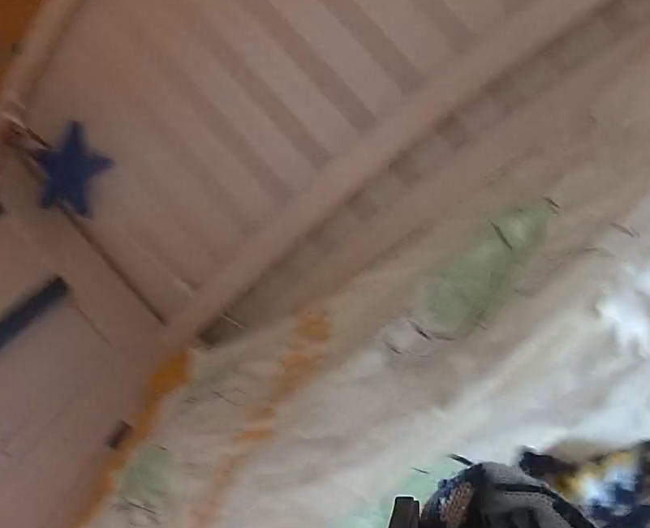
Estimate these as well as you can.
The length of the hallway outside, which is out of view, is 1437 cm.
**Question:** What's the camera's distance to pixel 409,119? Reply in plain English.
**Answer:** It's roughly 1.025 metres from the lens.

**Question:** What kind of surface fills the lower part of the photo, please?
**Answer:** Pale, patterned fabric

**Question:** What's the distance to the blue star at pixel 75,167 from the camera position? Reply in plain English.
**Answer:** Somewhere near 1.340 metres.

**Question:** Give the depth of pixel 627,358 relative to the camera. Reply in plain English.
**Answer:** It's about 0.327 metres away.

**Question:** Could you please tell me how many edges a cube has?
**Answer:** Twelve edges

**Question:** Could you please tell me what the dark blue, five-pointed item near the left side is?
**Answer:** It is a dark blue star-shaped decoration.

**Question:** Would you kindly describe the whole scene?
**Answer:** The photo is a tilted, blurry view of pale fabric with green and orange patterns, lying beside a light-coloured panel with slats. A blue decoration is at the left, and some dark, patterned items are at the bottom right.

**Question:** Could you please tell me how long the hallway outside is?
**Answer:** The hallway outside is 1437 cm long.

